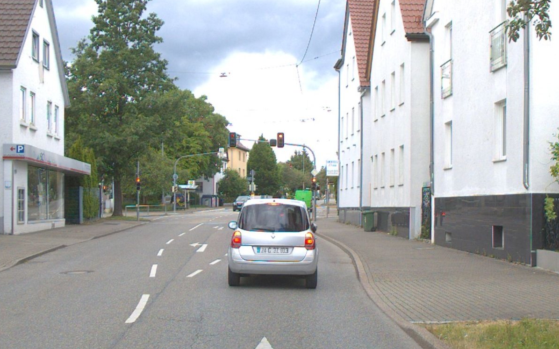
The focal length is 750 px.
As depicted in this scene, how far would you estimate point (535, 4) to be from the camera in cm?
785

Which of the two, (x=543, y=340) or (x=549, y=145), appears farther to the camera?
(x=549, y=145)

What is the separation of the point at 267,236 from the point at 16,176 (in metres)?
20.9

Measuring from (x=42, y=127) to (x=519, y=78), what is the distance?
24438 millimetres

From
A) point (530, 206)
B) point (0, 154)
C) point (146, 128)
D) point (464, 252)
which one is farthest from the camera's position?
point (146, 128)

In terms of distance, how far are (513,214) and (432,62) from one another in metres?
8.63

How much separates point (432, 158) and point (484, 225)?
216 inches

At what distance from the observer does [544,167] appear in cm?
1676

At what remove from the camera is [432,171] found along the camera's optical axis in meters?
25.1

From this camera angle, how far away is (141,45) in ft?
203

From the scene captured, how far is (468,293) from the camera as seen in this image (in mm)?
12661

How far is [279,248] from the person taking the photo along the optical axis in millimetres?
13105

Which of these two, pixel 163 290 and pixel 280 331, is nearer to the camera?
pixel 280 331

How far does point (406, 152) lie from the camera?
2906cm

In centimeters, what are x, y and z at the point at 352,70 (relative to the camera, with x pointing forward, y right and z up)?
(4436, 427, 579)

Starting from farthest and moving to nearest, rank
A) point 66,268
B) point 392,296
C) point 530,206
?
point 66,268 > point 530,206 > point 392,296

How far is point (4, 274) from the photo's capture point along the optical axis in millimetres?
16886

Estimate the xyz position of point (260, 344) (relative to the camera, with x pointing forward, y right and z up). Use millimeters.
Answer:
(8114, -212, -1757)

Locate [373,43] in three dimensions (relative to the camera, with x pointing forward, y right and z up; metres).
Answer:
(36.26, 4.46, 5.96)

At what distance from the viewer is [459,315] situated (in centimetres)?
1030

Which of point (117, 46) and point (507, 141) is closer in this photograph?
point (507, 141)

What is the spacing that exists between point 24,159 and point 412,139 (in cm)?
1566

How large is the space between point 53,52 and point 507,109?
25816 millimetres
